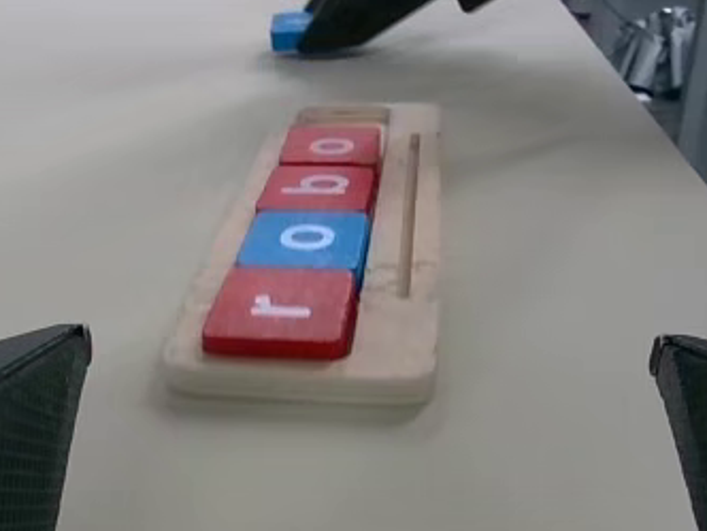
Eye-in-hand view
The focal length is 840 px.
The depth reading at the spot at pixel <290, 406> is 0.177 m.
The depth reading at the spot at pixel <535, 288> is 0.214 m.
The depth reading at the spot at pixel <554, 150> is 0.289 m.
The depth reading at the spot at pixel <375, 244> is 0.219 m.
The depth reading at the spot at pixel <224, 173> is 0.281 m.
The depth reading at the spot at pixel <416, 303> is 0.194 m.
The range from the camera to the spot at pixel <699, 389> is 0.093 m.
